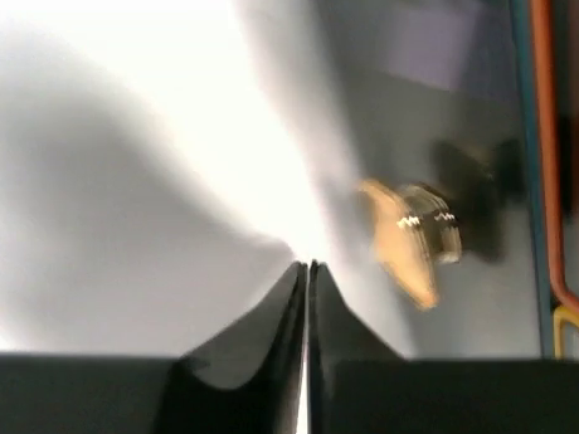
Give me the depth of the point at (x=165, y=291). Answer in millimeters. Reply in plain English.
Roughly 158 mm.
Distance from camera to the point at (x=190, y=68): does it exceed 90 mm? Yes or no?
yes
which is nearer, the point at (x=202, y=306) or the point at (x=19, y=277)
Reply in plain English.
The point at (x=19, y=277).
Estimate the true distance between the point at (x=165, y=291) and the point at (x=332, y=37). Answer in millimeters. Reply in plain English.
92 mm or so.
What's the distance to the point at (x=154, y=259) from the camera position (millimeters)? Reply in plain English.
Somewhere near 152 mm.
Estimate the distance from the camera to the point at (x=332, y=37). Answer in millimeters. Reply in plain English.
It's roughly 139 mm from the lens.
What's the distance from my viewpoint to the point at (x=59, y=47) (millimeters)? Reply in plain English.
Its depth is about 121 mm.
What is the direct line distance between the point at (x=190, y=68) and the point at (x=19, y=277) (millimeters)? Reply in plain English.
Approximately 73 mm.
